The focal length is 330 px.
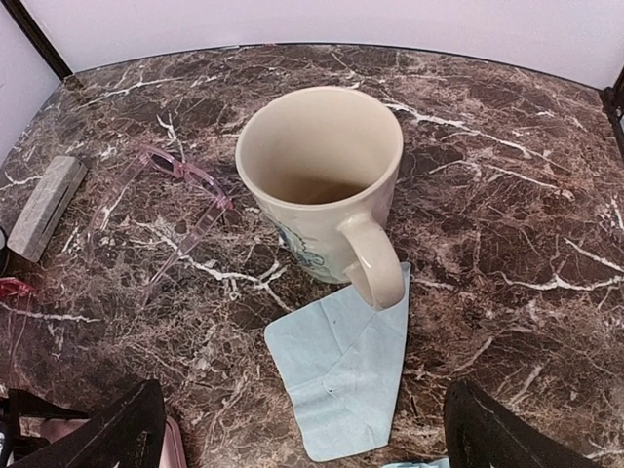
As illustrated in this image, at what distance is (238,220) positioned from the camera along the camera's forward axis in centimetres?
33.0

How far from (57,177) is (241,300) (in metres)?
0.339

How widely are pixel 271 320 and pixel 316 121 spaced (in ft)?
0.544

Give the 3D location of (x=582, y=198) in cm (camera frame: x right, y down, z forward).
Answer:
(29.9, -3.9, 27.0)

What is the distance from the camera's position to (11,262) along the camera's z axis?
0.379 metres

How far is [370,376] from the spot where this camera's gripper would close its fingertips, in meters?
0.165

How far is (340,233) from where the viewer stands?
0.601 ft

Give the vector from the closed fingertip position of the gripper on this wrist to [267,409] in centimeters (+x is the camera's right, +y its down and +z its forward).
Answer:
(-2.9, 8.8, 15.0)

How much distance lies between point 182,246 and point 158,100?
0.919ft

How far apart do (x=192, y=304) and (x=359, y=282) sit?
0.538ft

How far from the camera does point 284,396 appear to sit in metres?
0.247

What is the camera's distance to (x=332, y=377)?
245mm

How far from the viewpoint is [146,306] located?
0.305m

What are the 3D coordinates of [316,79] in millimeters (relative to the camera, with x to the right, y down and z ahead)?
(18, -206, 412)

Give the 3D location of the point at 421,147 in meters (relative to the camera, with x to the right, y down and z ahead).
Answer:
(0.126, -0.093, 0.332)

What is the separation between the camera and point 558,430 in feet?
0.608

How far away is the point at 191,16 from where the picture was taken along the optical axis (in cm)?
47.9

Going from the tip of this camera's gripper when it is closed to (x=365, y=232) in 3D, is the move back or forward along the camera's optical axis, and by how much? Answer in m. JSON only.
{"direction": "forward", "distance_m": 0.068}

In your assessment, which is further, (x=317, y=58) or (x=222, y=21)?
(x=222, y=21)

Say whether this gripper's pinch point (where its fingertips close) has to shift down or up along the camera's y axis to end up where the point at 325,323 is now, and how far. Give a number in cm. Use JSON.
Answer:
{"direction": "down", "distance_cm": 2.1}

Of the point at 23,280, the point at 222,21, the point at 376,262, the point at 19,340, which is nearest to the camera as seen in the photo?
the point at 376,262

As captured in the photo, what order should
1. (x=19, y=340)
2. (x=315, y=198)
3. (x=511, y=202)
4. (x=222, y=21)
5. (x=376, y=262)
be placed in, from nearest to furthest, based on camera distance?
(x=376, y=262) < (x=315, y=198) < (x=511, y=202) < (x=19, y=340) < (x=222, y=21)

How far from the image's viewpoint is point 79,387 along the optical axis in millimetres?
275

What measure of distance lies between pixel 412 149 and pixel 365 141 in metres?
0.146

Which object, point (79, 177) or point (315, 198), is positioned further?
point (79, 177)

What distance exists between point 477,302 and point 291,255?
0.557 ft

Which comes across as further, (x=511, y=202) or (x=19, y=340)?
(x=19, y=340)
